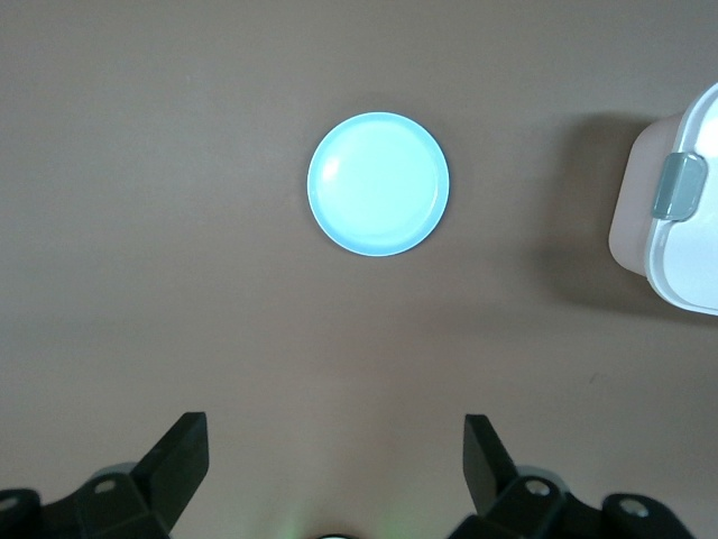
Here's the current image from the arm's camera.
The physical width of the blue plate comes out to 7 inches.
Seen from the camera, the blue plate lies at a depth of 23 inches.
